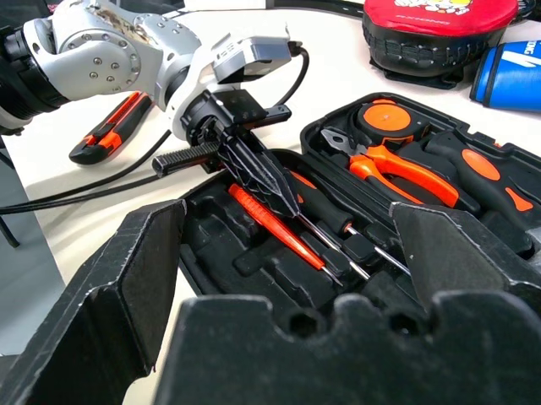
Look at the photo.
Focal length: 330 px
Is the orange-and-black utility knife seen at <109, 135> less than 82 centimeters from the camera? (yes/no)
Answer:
Yes.
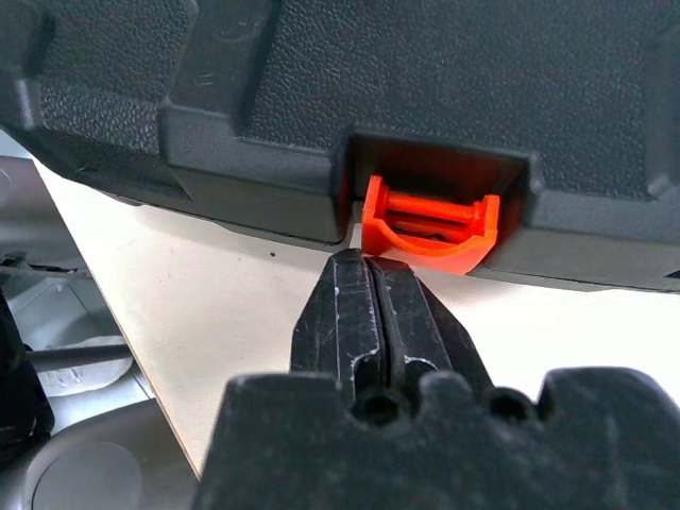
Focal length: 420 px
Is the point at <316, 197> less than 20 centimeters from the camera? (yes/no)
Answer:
Yes.
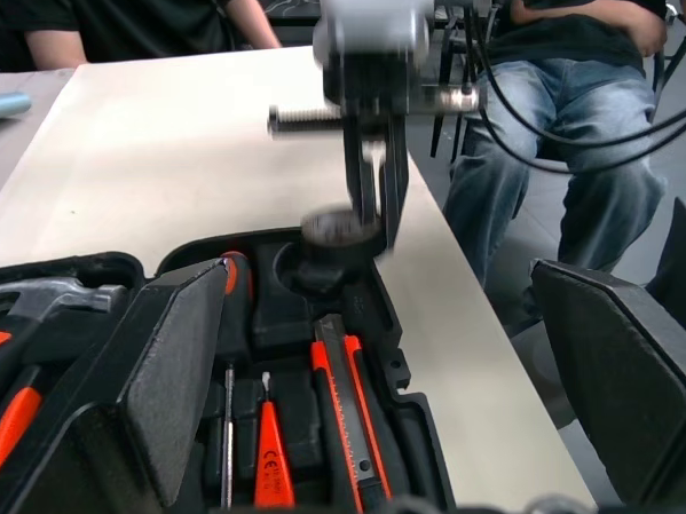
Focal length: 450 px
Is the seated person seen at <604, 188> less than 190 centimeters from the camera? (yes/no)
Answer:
Yes.
